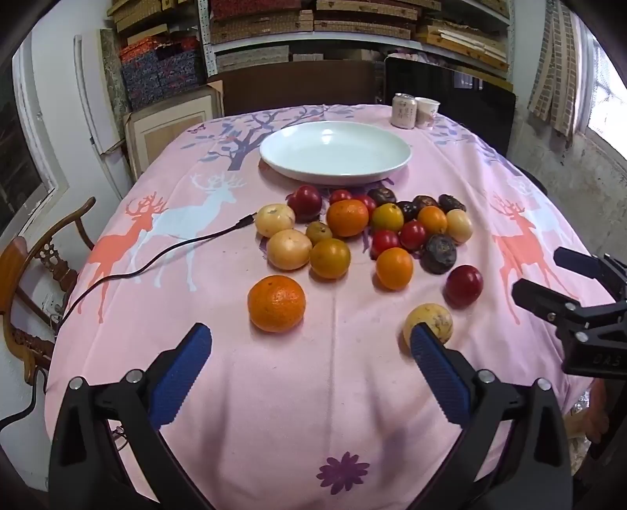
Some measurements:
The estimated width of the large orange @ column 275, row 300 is 4.4 centimetres.
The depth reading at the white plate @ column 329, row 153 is 40.4 centimetres.
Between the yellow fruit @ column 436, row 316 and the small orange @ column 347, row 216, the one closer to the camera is the yellow fruit.
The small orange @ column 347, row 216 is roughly 4.5 centimetres across.
